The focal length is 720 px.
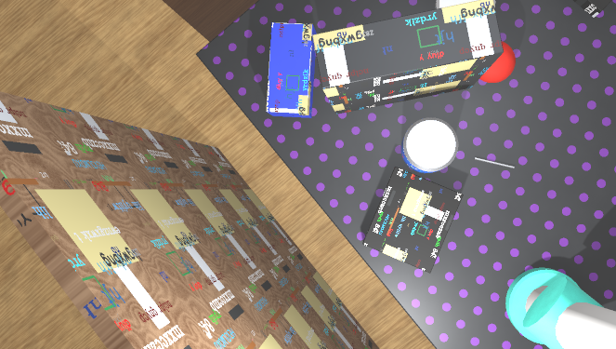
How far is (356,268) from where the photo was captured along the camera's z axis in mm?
1899

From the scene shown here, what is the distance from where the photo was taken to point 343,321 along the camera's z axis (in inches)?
67.07

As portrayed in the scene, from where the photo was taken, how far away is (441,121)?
3.239 ft

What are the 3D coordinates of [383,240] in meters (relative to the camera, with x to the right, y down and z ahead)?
(0.110, 0.096, 1.063)

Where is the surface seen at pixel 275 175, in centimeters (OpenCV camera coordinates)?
(-8.7, 0.2, 192.5)

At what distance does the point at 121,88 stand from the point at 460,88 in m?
1.17

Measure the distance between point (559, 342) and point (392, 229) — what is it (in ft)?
0.93

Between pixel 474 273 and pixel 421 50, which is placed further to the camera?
pixel 474 273

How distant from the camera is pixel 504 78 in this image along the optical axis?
105.3 cm

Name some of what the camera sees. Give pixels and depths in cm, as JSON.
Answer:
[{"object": "box", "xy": [412, 220], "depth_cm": 106.0}, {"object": "can", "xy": [429, 145], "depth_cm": 98.7}]

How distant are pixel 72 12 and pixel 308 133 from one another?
1161 millimetres

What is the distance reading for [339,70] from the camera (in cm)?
82.2

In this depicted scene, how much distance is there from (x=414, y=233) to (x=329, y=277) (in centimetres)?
87.2

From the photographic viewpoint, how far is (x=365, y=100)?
3.318 ft

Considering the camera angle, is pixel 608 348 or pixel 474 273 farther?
pixel 474 273

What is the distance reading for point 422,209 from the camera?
1.06m

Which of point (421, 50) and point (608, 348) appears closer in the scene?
point (608, 348)

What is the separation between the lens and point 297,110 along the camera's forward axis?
104.6 centimetres
